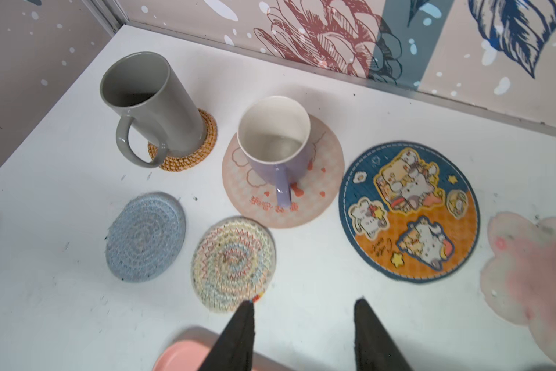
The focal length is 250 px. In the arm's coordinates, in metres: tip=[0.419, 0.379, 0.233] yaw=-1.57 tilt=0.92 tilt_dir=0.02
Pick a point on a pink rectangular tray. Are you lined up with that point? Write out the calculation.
Pink rectangular tray: at (178, 363)
Going straight down, the gripper lands at: (309, 305)
Error right in the image ≈ -0.145 m
Error up in the image ≈ -0.055 m
Image right, in the arm's axes = (cos(yaw), sin(yaw)) = (cos(-1.57), sin(-1.57)) = (0.001, -1.000)
Image up, in the arm's axes = (-sin(yaw), cos(yaw)) = (1.000, 0.001)
Move = error right × image right + error up × image up = -0.145 × (0.001, -1.000) + (-0.055) × (1.000, 0.001) = (-0.055, 0.145) m
Target = tip + move = (0.419, 0.379) + (-0.055, 0.145) = (0.364, 0.524) m
Length of the move = √((-0.055)² + 0.145²) = 0.155 m
Lined up (within 0.02 m)? 0.155 ≥ 0.02, so no
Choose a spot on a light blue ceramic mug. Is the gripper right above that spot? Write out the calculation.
Light blue ceramic mug: at (273, 126)
Going straight down, the gripper lands at: (309, 305)
Error right in the image ≈ -0.048 m
Error up in the image ≈ 0.211 m
Image right, in the arm's axes = (cos(yaw), sin(yaw)) = (cos(-1.57), sin(-1.57)) = (0.001, -1.000)
Image up, in the arm's axes = (-sin(yaw), cos(yaw)) = (1.000, 0.001)
Move = error right × image right + error up × image up = -0.048 × (0.001, -1.000) + 0.211 × (1.000, 0.001) = (0.211, 0.048) m
Target = tip + move = (0.419, 0.379) + (0.211, 0.048) = (0.630, 0.427) m
Length of the move = √(0.211² + 0.048²) = 0.216 m
Lined up (within 0.02 m)? 0.216 ≥ 0.02, so no
